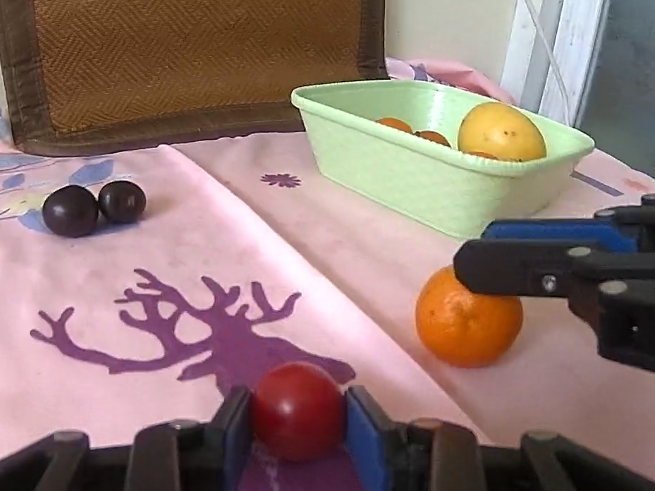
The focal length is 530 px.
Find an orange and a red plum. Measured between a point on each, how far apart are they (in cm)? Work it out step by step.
Orange: pixel (469, 319), depth ~ 18.3 cm
Red plum: pixel (297, 419), depth ~ 14.1 cm
Difference across the image ~ 6.6 cm
Depth difference = 18.3 - 14.1 = 4.2 cm
Straight-line distance = sqrt(difference across the image**2 + depth difference**2) = sqrt(6.6**2 + 4.2**2) = 7.8 cm
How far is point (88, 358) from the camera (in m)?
0.182
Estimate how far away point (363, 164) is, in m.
0.308
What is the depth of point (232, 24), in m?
0.452
